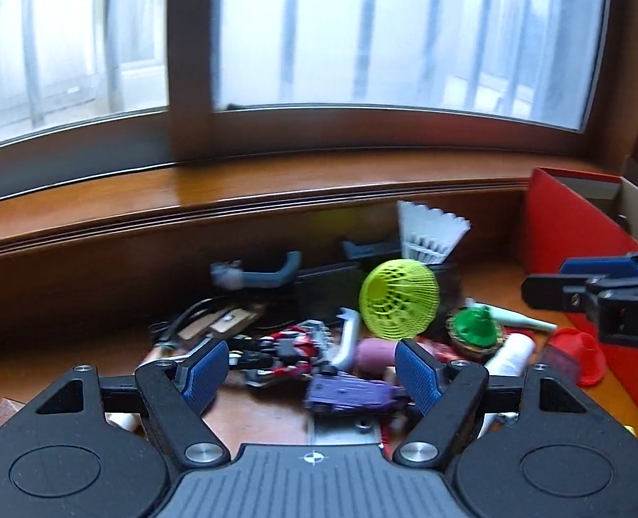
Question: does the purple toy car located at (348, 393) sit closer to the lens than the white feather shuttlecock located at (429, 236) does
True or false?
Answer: True

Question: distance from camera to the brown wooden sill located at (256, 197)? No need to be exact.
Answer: 28 cm

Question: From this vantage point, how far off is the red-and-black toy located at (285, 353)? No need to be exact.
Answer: 24 cm

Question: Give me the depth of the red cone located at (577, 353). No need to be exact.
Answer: 27 cm

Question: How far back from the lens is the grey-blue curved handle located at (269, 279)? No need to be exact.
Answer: 28 cm

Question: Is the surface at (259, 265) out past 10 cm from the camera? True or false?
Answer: True

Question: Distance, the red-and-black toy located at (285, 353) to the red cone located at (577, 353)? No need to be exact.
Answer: 26 cm

